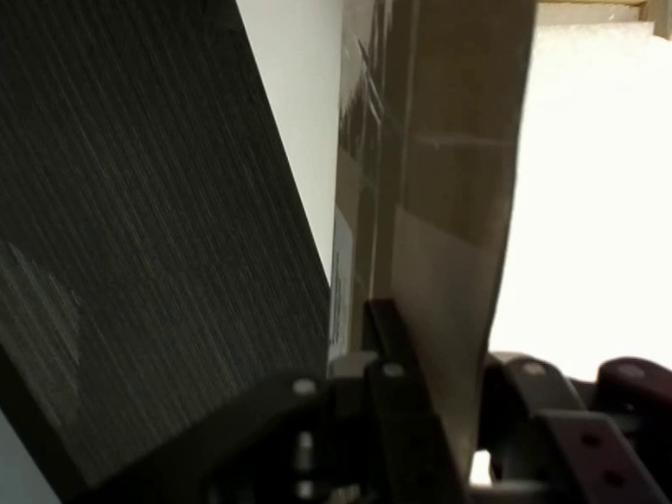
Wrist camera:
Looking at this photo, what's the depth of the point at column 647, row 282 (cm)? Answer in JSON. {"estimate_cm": 35.2}
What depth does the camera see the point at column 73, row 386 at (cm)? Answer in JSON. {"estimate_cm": 143.7}
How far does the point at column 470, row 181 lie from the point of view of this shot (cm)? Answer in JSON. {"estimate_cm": 12.5}
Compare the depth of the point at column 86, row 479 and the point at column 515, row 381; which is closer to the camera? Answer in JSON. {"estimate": "point at column 515, row 381"}
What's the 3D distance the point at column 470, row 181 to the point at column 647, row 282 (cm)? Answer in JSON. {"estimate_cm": 26.9}
